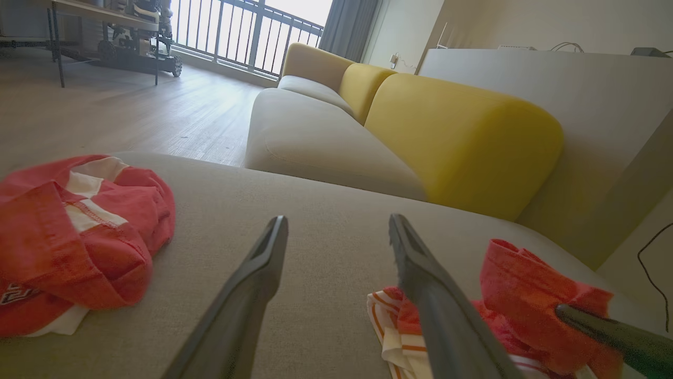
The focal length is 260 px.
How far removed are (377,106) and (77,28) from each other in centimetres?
284.4

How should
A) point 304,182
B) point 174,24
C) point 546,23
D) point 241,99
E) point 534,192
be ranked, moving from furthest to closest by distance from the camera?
1. point 174,24
2. point 241,99
3. point 546,23
4. point 534,192
5. point 304,182

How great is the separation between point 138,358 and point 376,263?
0.249 metres

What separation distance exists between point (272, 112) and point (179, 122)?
2.890 feet

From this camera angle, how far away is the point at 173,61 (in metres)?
2.446

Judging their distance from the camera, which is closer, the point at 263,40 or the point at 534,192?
the point at 534,192

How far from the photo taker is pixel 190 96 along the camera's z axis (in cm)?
208.0

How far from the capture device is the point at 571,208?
2.448ft

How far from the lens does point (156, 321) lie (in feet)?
0.647

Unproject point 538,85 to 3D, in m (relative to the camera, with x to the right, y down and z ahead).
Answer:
(0.754, -0.431, 0.929)

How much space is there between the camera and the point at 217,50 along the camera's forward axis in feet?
11.198

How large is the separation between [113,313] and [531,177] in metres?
1.011

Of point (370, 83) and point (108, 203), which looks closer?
point (108, 203)

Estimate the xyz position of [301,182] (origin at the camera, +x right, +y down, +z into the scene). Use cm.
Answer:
(-6.6, -3.4, 48.7)

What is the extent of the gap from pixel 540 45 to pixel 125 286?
1800 millimetres

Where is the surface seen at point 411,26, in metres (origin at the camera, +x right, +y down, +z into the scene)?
(0.626, -1.450, 2.093)

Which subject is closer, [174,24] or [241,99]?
[241,99]

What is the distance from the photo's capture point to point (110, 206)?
0.231 m

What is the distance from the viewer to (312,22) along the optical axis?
3.420 meters

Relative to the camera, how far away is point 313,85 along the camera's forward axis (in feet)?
7.524

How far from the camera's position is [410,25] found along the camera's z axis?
2.117 meters

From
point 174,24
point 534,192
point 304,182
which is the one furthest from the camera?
point 174,24

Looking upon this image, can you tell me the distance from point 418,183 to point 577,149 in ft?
1.581
